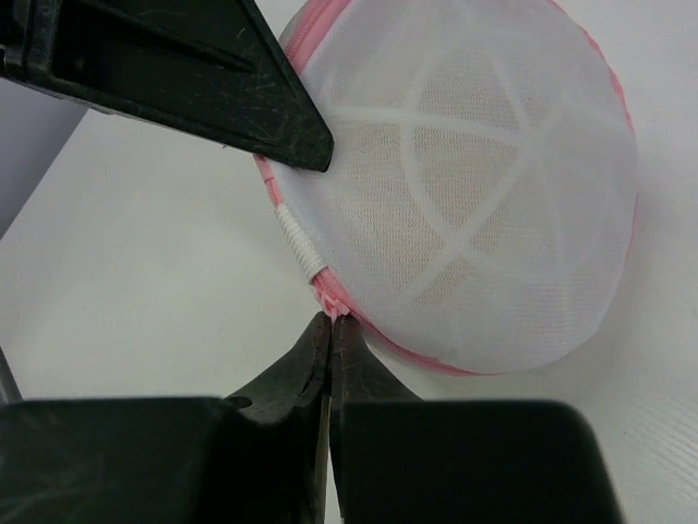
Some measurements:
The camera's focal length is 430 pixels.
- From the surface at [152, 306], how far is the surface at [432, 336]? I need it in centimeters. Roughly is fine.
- 29 centimeters.
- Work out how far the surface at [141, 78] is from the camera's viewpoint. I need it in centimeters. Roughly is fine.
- 12 centimeters.
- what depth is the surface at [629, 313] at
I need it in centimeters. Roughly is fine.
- 20 centimeters.
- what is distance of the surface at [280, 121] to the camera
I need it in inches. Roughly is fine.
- 5 inches.
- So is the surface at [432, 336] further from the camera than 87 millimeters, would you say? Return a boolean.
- True
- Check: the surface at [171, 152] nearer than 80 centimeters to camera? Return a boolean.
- True
